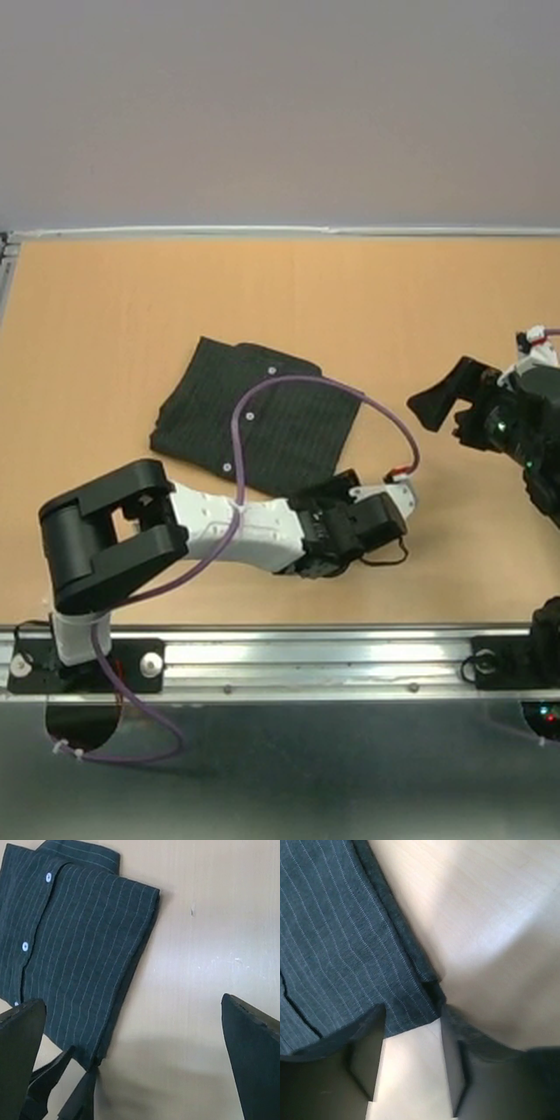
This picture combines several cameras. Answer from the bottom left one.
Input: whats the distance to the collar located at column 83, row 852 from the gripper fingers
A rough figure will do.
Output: Looks like 28 centimetres.
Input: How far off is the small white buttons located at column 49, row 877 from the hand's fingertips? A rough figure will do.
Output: 26 centimetres away.
